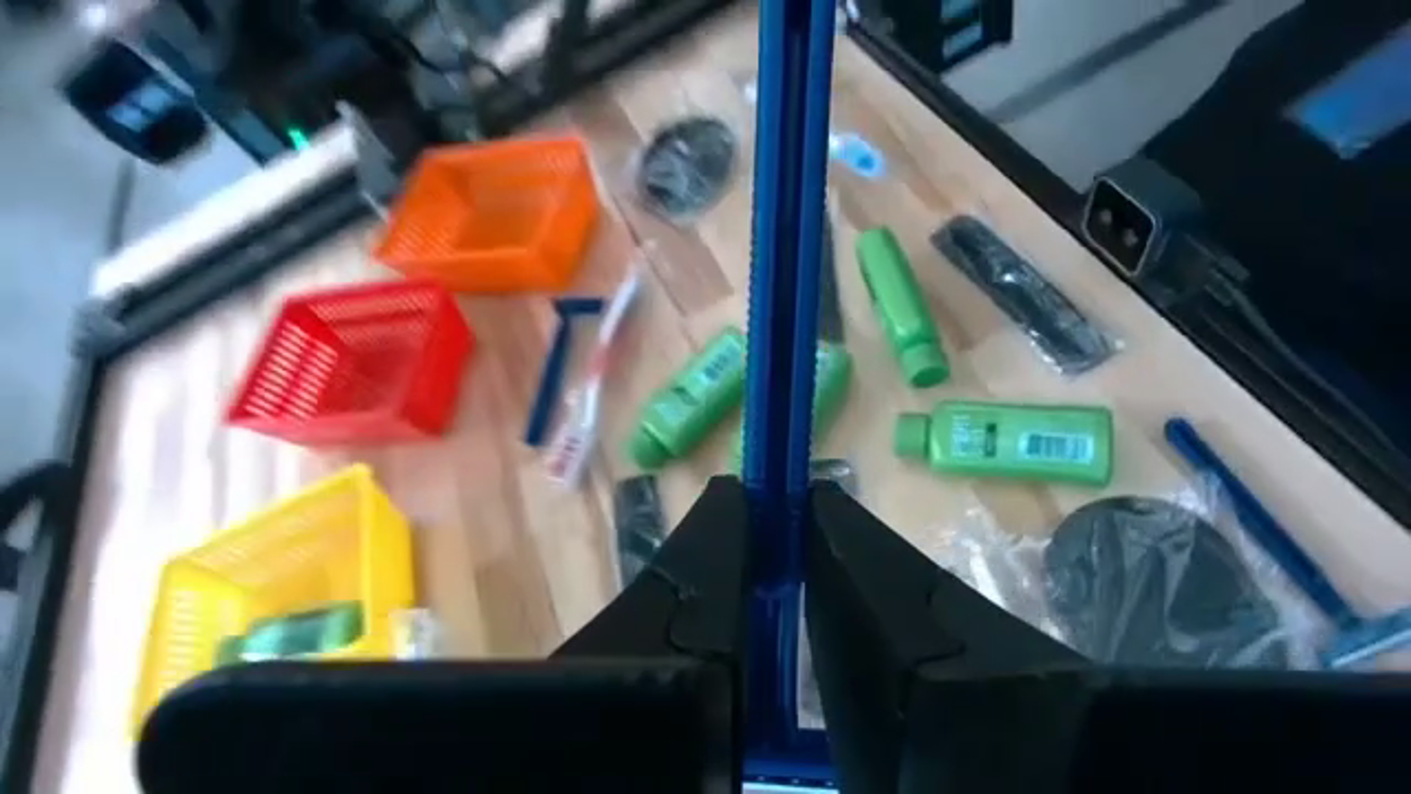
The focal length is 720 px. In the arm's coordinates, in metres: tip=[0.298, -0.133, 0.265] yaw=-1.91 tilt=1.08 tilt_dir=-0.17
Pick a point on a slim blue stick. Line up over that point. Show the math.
Slim blue stick: at (768, 263)
Going straight down, the gripper lands at: (776, 528)
Offset right in the picture ≈ 0.009 m
Offset up in the picture ≈ 0.017 m
Picture right, in the arm's axes = (cos(yaw), sin(yaw)) = (cos(-1.91), sin(-1.91)) = (-0.333, -0.943)
Picture up, in the arm's axes = (-sin(yaw), cos(yaw)) = (0.943, -0.333)
Move = offset right × picture right + offset up × picture up = 0.009 × (-0.333, -0.943) + 0.017 × (0.943, -0.333) = (0.013, -0.014) m
Goal = tip + move = (0.298, -0.133) + (0.013, -0.014) = (0.311, -0.147) m
Distance to move = √(0.013² + (-0.014)²) = 0.019 m
Lined up to begin with (within 0.02 m)? 0.019 < 0.02, so yes
